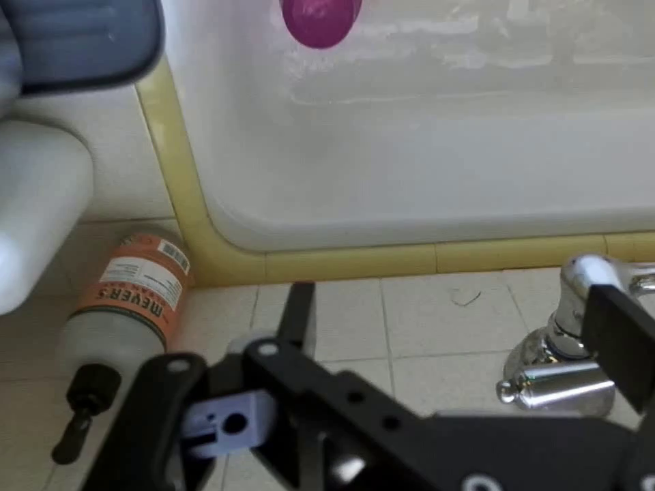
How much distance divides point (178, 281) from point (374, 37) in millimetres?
299

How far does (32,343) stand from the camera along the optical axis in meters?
0.41

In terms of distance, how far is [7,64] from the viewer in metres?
0.27

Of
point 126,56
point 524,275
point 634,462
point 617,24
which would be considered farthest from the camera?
point 617,24

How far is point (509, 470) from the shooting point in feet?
0.25

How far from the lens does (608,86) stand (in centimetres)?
51.6

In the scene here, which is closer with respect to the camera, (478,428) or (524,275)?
(478,428)

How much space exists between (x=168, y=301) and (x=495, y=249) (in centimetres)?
27.9

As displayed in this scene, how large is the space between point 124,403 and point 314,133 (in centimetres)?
44.3

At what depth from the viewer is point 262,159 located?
19.02 inches

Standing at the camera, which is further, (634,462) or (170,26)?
(170,26)

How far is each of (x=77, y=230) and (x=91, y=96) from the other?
119mm

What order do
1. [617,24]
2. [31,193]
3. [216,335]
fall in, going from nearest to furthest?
[31,193] < [216,335] < [617,24]

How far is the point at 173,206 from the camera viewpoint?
40.4 cm

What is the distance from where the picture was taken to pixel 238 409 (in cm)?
11.4

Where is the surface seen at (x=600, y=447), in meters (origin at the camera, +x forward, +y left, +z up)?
(0.085, -0.048, -0.035)

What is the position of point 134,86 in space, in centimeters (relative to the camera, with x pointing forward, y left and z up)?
(34.7, 13.1, 10.8)

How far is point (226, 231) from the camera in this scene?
0.44m

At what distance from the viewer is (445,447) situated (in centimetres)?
7.5

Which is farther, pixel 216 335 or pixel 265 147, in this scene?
pixel 265 147

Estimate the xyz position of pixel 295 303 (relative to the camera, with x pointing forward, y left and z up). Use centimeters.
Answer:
(14.1, 0.9, -1.6)

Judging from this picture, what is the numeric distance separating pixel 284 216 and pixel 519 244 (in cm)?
21.3

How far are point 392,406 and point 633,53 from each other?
553mm
